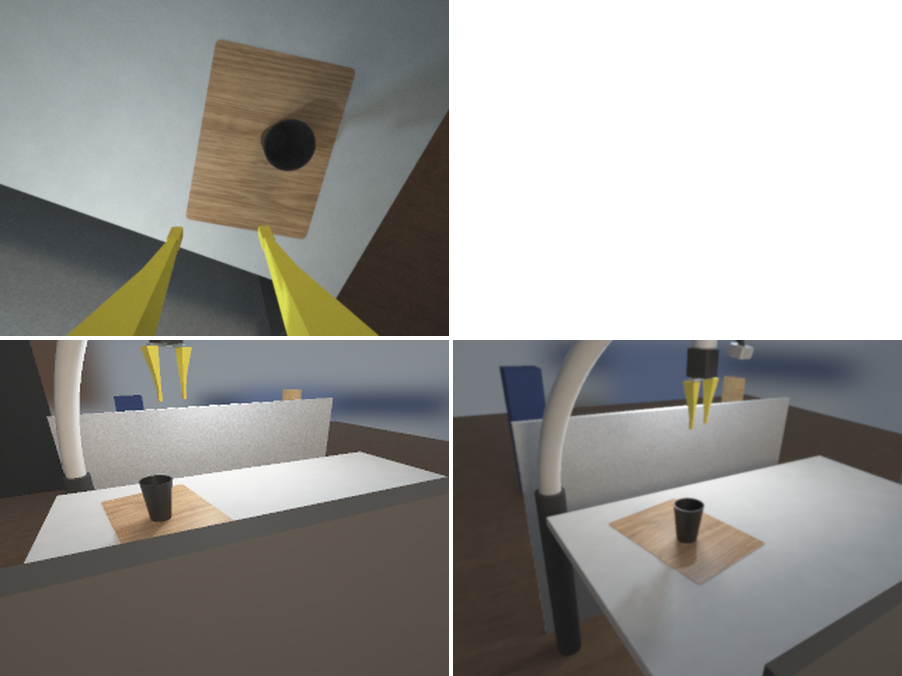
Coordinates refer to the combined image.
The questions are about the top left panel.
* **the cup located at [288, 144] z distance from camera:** 0.42 m
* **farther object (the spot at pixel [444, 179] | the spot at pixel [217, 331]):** the spot at pixel [444, 179]
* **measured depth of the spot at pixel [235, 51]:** 0.40 m
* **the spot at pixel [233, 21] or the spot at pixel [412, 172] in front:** the spot at pixel [233, 21]
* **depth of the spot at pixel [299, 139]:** 0.38 m
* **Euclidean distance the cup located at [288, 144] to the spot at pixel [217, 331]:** 0.52 m
